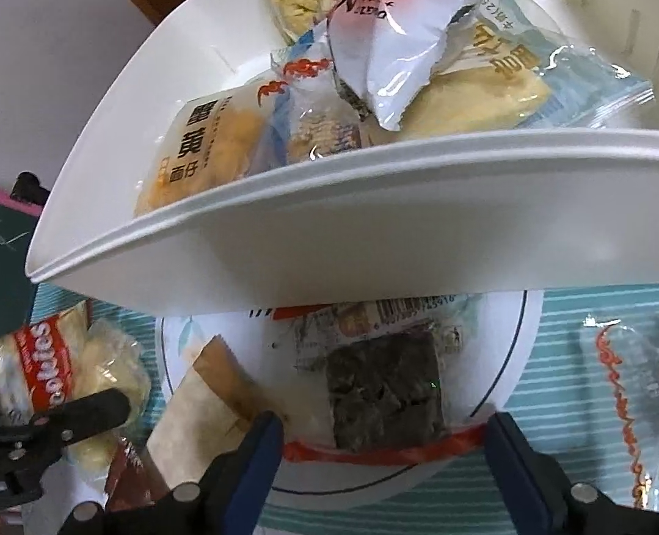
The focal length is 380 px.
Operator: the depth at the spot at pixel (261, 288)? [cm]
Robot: 13.6
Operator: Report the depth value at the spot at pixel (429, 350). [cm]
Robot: 12.8
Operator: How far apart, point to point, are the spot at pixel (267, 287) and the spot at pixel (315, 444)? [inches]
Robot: 2.5
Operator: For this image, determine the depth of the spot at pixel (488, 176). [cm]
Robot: 6.0
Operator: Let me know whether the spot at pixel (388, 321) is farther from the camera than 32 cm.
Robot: Nope
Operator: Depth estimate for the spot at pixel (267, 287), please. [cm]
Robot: 13.4
